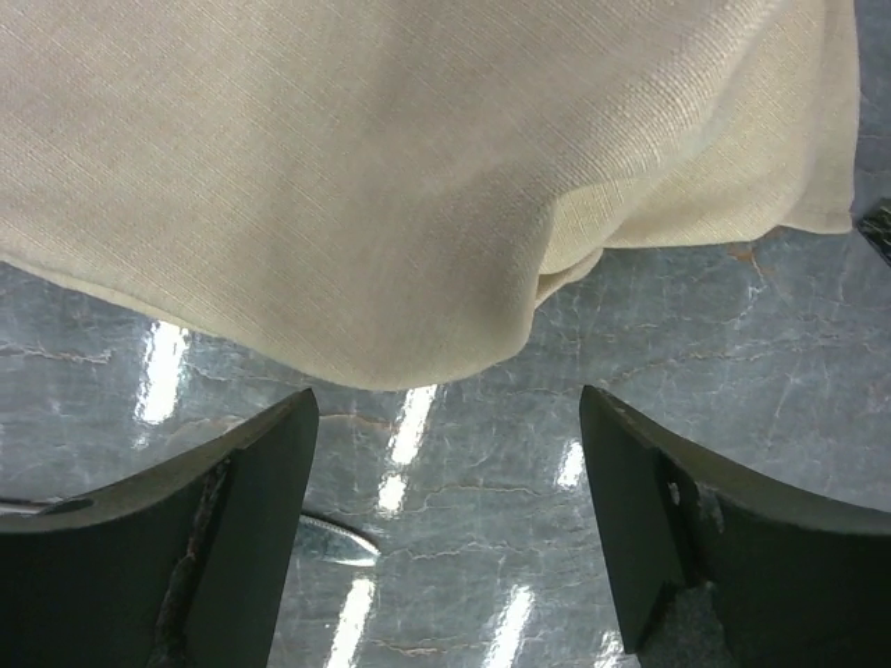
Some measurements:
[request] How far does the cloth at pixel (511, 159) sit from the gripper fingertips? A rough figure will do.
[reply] 7 centimetres.
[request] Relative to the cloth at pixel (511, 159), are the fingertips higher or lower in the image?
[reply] Lower.
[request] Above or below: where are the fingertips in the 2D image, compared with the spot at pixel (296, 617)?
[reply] Above.
